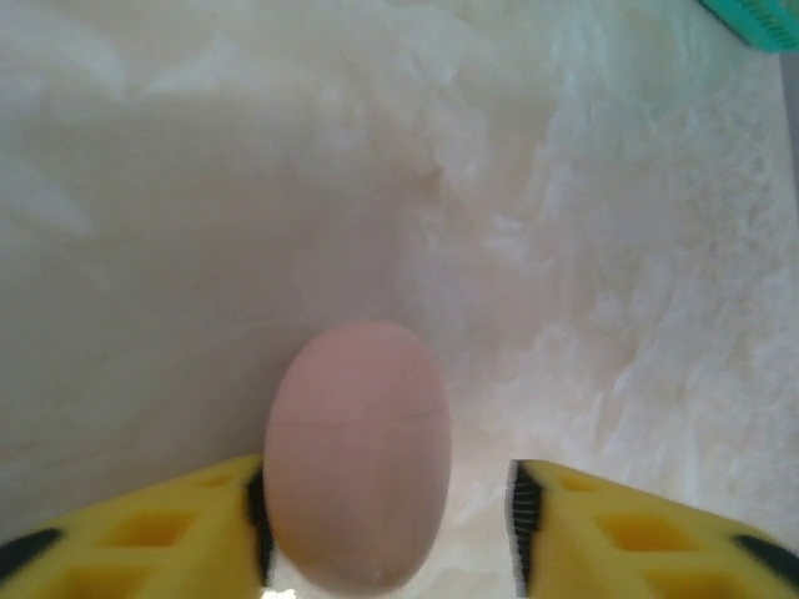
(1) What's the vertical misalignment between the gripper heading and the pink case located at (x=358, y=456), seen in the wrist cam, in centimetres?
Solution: 1.5 centimetres up
